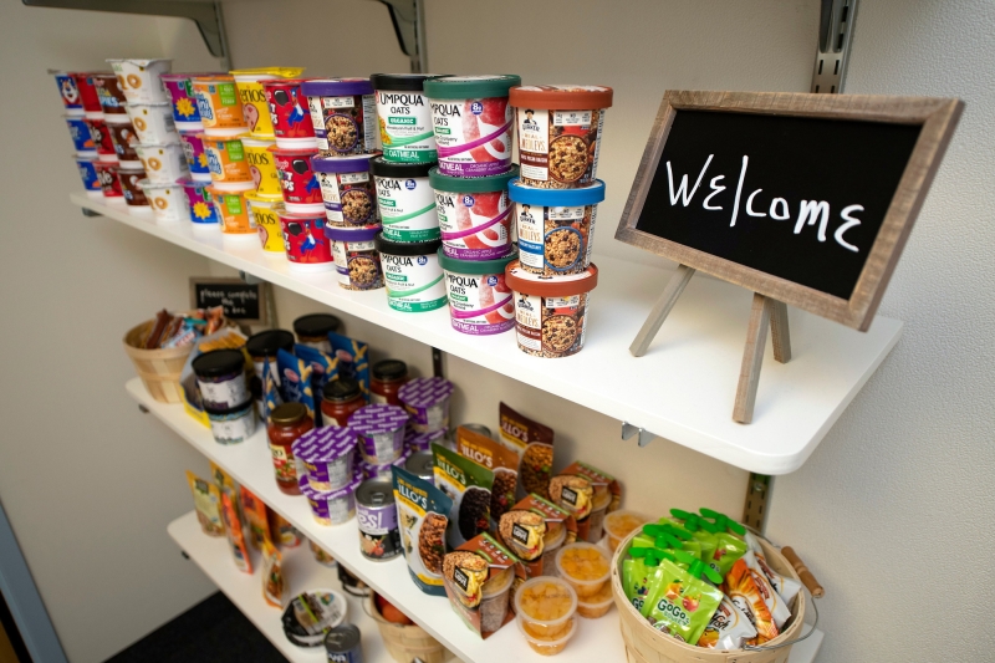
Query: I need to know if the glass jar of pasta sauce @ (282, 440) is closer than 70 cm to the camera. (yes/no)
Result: no
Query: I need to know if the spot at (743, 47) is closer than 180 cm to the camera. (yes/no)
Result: yes
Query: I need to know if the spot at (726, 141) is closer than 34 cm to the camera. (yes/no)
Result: no
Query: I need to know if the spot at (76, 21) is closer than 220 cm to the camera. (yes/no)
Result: yes
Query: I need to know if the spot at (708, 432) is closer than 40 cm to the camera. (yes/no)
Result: no
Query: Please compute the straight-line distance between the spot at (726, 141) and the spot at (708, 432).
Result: 27.8 cm
